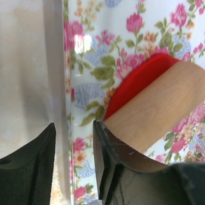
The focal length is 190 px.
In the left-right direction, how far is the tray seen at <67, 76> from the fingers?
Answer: Around 0.008 m to the left.
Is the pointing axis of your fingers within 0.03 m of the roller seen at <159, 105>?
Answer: No.
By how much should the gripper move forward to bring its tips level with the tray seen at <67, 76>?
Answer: About 0.028 m, forward only.
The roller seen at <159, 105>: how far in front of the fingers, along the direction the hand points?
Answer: Around 0.012 m forward.
